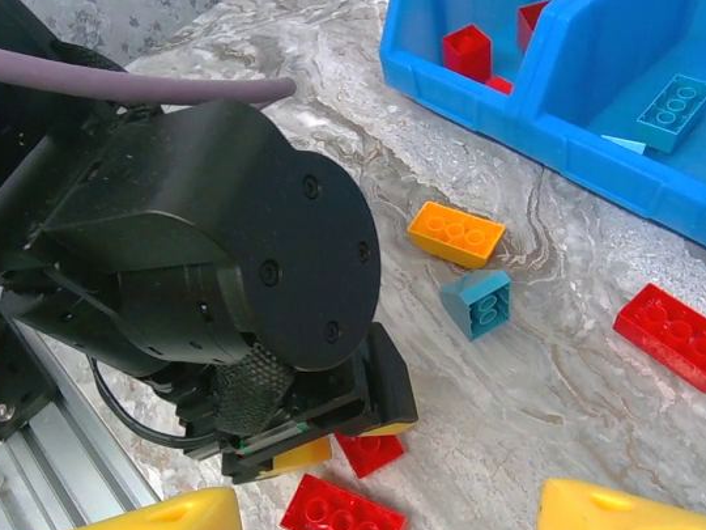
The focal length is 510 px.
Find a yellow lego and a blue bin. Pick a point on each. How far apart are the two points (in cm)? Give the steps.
Yellow lego: at (451, 234), depth ≈ 36.7 cm
Blue bin: at (603, 56), depth ≈ 37.6 cm
Difference in the image plane ≈ 17.6 cm
Depth difference = 37.6 - 36.7 = 0.9 cm
Straight-line distance = √(difference in the image plane² + depth difference²) = √(17.6² + 0.9²) = 17.6 cm
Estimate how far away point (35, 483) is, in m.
0.350
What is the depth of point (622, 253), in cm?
35.6
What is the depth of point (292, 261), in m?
0.122
